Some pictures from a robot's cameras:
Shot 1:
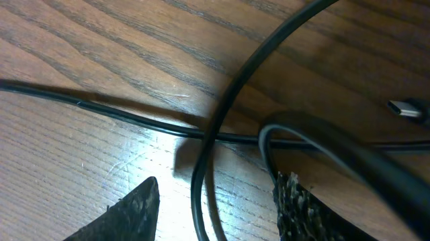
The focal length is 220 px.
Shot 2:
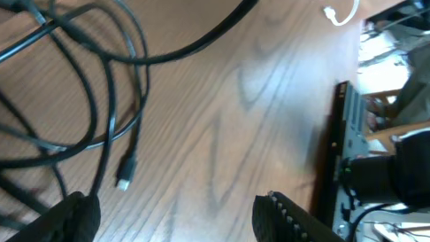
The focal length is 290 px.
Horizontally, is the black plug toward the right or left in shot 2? left
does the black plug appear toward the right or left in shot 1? right
